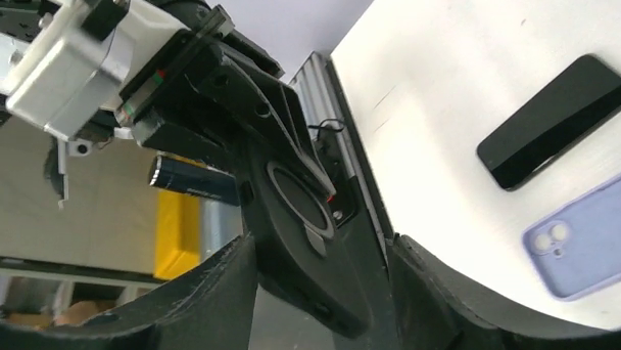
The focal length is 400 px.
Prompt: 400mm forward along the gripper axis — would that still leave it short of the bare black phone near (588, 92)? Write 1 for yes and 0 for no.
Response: 0

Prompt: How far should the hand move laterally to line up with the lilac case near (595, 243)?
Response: Right by 234mm.

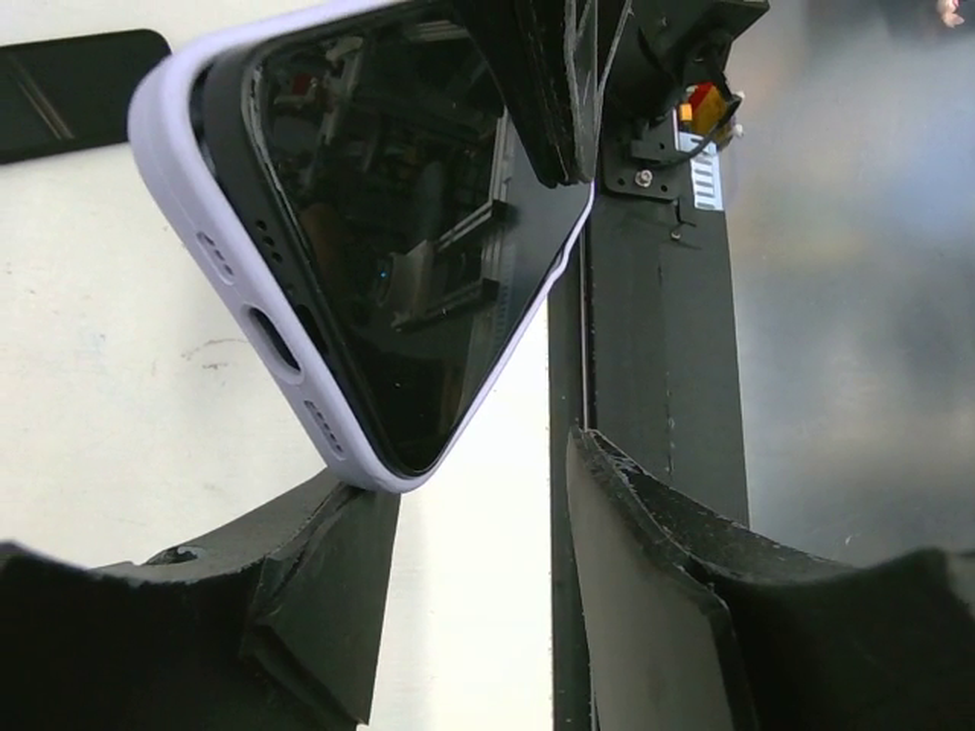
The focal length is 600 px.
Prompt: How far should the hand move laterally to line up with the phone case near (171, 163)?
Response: Left by 38mm.

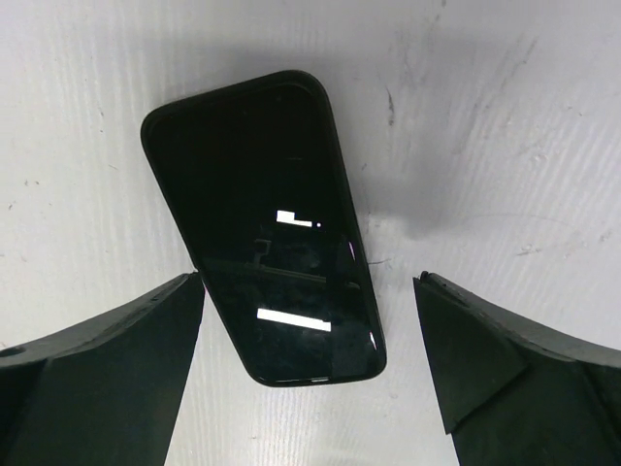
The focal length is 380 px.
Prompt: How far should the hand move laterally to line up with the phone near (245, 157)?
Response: Left by 25mm.

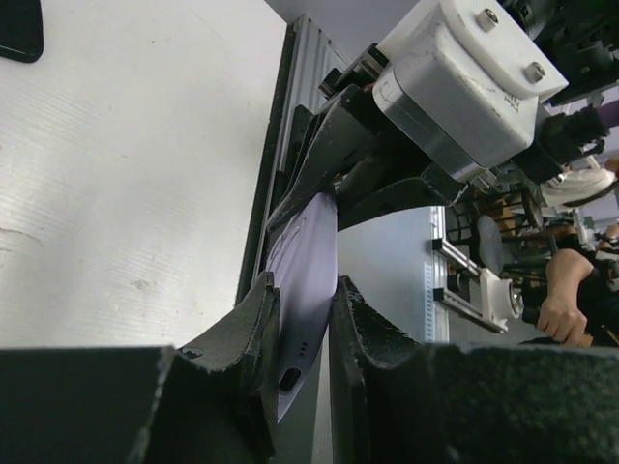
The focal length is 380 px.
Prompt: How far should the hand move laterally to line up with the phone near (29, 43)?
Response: Left by 255mm.

